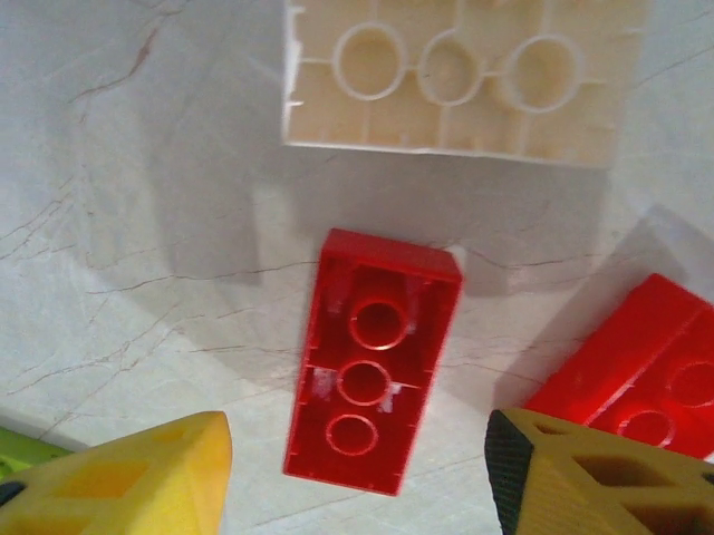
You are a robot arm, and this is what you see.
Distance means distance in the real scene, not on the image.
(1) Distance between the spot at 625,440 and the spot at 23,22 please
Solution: They're about 15.4 centimetres apart.
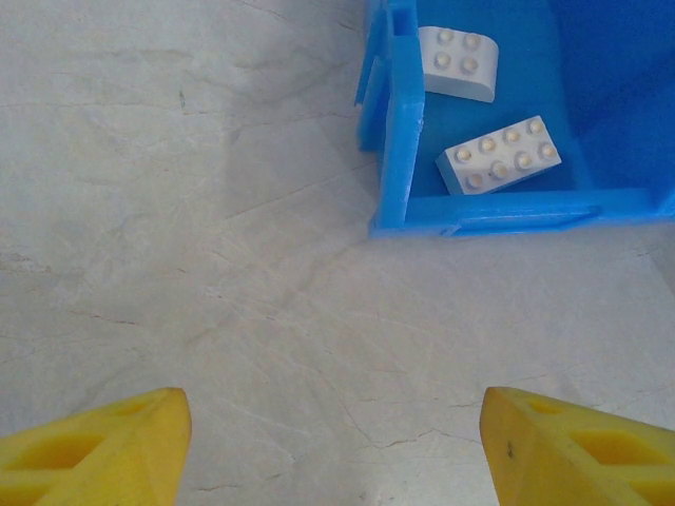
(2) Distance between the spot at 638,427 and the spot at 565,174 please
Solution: They're about 22.7 centimetres apart.
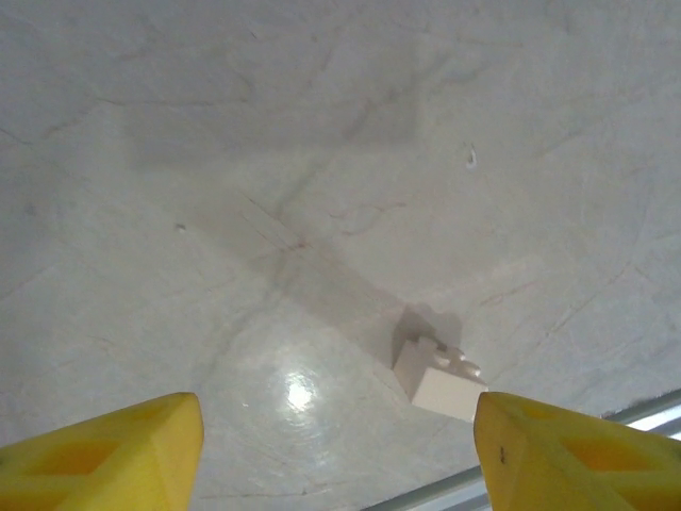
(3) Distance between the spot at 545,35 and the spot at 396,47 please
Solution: They're about 7.0 centimetres apart.
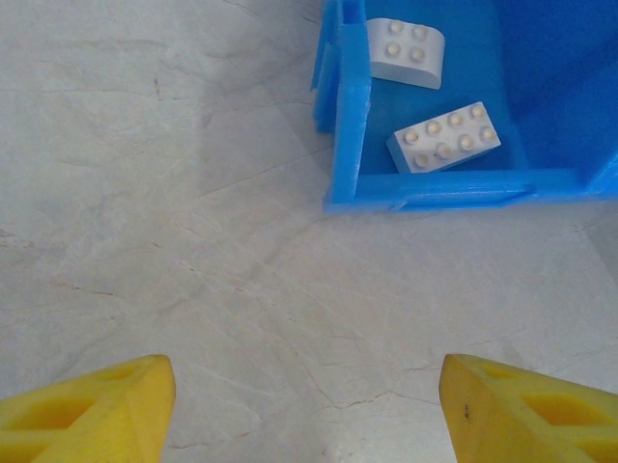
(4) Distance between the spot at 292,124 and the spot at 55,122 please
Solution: They're about 15.5 centimetres apart.
